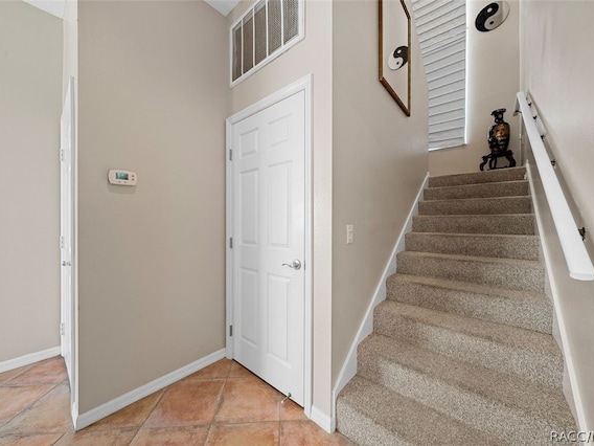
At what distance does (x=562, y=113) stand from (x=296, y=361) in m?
2.18

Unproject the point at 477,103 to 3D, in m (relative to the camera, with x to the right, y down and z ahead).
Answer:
(2.94, -1.96, 4.03)

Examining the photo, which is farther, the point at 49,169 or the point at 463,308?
the point at 49,169

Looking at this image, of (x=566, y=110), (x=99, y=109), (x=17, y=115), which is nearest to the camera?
(x=566, y=110)

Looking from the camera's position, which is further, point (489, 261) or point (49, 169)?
point (49, 169)

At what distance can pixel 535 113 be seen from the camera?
1.97 metres

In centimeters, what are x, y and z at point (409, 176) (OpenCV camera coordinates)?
(124, -52, 273)

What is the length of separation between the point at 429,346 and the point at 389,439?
0.61m

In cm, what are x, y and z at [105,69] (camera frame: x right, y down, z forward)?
(-126, -101, 164)

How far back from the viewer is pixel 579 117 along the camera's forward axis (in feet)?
3.65

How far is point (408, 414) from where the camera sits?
53.1 inches

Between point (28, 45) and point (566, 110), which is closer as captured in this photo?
point (566, 110)

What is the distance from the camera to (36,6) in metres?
2.31

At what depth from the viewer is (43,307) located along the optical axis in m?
2.32

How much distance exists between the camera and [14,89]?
2.19 m

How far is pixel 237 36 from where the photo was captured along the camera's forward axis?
228cm

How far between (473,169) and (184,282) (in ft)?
14.9

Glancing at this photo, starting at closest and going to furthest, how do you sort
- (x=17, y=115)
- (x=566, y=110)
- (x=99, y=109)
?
(x=566, y=110) → (x=99, y=109) → (x=17, y=115)

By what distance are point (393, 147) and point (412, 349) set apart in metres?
1.72

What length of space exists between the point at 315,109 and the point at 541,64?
188cm

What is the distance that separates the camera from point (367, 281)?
6.16 ft

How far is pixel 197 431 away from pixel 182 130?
2.11 meters

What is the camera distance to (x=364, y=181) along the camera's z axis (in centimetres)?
186
